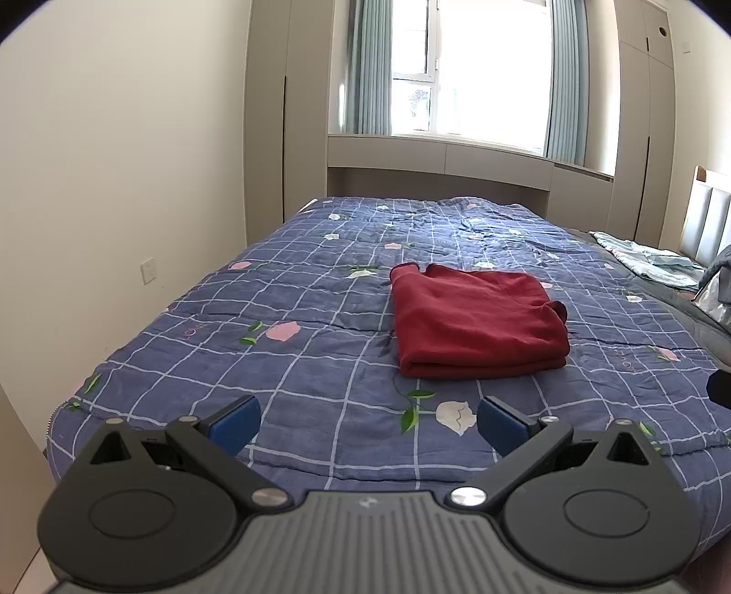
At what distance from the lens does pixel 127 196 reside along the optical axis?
3.301 feet

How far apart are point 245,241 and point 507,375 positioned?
2072mm

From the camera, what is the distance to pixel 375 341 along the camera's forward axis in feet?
1.34

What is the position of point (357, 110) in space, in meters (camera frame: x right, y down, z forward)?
(-0.082, -1.428, 2.042)

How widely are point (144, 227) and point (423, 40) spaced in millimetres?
2347

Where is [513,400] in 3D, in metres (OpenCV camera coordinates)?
(0.148, 0.086, 0.316)

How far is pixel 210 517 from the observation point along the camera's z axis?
49 millimetres

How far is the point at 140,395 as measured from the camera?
28.0 cm

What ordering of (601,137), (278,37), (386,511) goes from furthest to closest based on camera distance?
(601,137)
(278,37)
(386,511)

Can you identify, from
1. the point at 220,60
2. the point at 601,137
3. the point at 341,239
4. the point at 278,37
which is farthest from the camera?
the point at 601,137

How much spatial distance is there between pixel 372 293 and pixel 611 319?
16.72 inches

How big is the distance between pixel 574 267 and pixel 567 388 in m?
0.53

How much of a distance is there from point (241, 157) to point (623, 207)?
2516 millimetres

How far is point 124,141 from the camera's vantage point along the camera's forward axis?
89.9cm

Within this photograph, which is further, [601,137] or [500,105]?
[500,105]

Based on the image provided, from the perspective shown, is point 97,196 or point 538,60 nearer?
point 97,196

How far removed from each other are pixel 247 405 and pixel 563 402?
0.31 metres

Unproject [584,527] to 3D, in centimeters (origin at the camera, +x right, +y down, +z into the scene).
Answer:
(3.9, 3.9, 4.3)

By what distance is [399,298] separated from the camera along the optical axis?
1.399 ft

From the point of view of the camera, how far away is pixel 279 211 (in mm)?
2017

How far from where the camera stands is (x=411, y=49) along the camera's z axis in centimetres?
197.8

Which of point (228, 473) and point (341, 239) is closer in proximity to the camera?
point (228, 473)

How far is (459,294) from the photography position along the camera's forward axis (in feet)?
1.48
